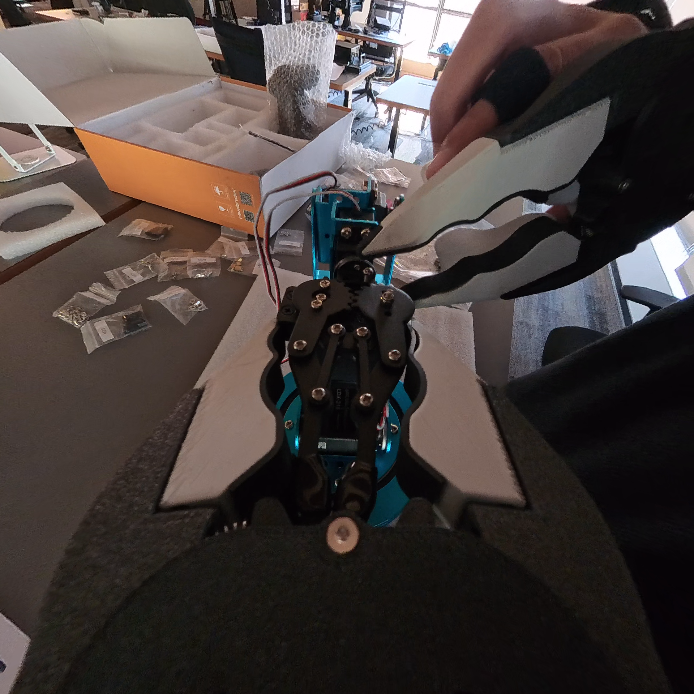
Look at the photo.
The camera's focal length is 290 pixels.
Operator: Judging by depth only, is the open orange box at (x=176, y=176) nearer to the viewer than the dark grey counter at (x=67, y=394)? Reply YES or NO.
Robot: NO
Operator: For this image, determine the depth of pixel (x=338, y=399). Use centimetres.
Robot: It's roughly 12.4 cm from the lens.
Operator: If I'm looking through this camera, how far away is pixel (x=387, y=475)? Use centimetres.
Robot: It's about 17.8 cm away.
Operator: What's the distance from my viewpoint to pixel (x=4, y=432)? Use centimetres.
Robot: I'd say 24.7 cm.
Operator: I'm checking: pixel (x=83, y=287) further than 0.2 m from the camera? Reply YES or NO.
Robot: YES
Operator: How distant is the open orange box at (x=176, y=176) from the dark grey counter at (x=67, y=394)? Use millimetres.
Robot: About 306 mm, straight-line.
